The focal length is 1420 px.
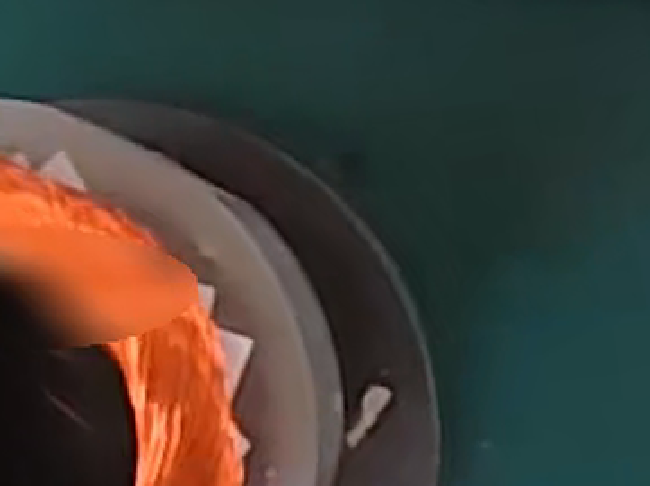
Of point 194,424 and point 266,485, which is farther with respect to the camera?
point 266,485

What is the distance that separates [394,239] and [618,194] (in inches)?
2.71

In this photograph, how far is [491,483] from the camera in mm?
430

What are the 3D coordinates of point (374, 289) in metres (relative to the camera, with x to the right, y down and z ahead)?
(0.014, 0.014, 0.415)

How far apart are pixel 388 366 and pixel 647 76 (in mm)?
115

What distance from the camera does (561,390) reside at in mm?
426

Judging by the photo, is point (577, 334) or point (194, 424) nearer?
point (194, 424)

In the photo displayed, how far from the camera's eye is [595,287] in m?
0.42

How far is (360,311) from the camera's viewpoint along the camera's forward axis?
417 mm

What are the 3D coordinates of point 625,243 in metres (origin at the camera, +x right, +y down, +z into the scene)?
(0.090, 0.000, 0.422)

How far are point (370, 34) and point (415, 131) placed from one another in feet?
0.10

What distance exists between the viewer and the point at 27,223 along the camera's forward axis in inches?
11.37

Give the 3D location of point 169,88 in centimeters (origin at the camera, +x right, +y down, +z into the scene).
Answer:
(-4.7, -4.7, 43.8)

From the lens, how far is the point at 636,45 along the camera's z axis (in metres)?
0.41

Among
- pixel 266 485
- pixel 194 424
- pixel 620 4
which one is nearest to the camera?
pixel 194 424

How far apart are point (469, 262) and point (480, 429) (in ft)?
0.17

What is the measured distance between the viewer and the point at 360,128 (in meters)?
0.43

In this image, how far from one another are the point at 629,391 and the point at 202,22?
0.559 ft

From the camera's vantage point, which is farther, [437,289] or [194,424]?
[437,289]

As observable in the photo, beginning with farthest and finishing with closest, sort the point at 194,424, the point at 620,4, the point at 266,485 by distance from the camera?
the point at 620,4 → the point at 266,485 → the point at 194,424

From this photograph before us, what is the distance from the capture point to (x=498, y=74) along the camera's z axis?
0.42m

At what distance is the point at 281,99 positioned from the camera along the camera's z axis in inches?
16.96
